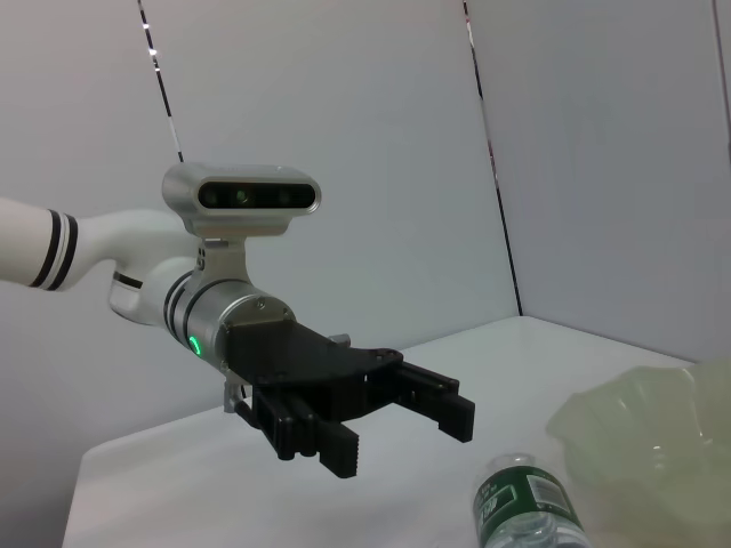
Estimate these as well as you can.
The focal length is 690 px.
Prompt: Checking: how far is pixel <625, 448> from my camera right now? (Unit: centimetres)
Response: About 49.9 cm

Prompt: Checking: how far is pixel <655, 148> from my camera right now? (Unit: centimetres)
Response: About 66.2 cm

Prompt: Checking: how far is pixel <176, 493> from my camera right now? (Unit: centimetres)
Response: About 63.9 cm

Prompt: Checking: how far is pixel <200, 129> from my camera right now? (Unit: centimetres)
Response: About 84.6 cm

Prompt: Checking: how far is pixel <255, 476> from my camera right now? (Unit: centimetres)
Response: About 64.0 cm

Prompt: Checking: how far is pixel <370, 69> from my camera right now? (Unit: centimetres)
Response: About 89.1 cm

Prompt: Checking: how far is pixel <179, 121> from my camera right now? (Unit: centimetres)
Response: About 83.8 cm

